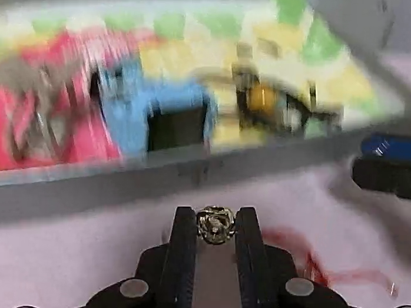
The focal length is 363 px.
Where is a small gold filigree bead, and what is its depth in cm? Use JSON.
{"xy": [215, 225], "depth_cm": 12.3}
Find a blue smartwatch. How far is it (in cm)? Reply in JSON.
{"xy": [168, 111], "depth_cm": 17.7}
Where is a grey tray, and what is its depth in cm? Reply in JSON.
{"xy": [103, 189], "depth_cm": 15.7}
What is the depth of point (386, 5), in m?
1.208
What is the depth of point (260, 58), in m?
0.317
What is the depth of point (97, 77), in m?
0.219
